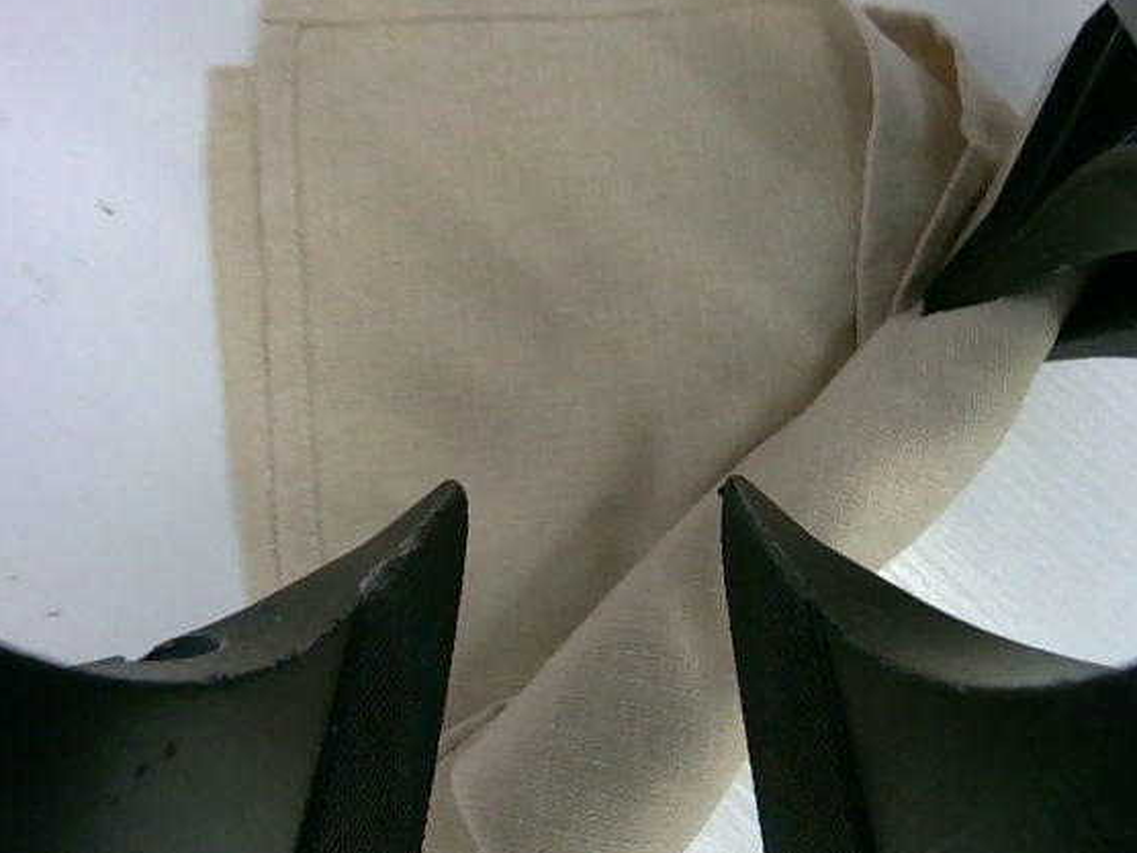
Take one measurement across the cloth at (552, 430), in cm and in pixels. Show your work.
Physical size ≈ 18.5 cm
Endpoints: (233, 444), (1015, 411)
Size in pixels = √((1015 - 233)² + (444 - 411)²) = 783 px
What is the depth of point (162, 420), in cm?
19.1
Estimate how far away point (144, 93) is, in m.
0.204
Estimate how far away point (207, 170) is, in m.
0.202
